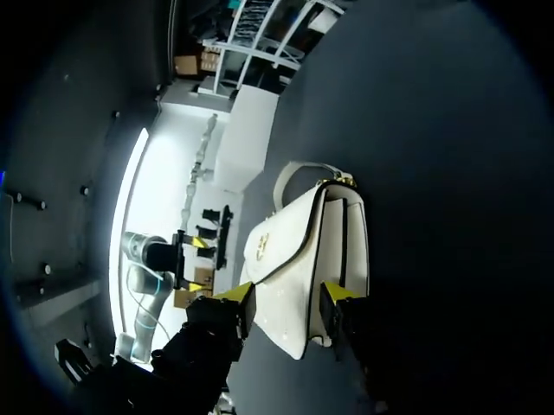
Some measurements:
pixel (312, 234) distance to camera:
125 mm
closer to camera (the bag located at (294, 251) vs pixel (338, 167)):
the bag located at (294, 251)
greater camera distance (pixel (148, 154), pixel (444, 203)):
pixel (148, 154)
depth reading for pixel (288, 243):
142 mm
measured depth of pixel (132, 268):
403 mm
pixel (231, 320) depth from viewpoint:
71 mm
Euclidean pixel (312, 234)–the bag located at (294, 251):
18 mm
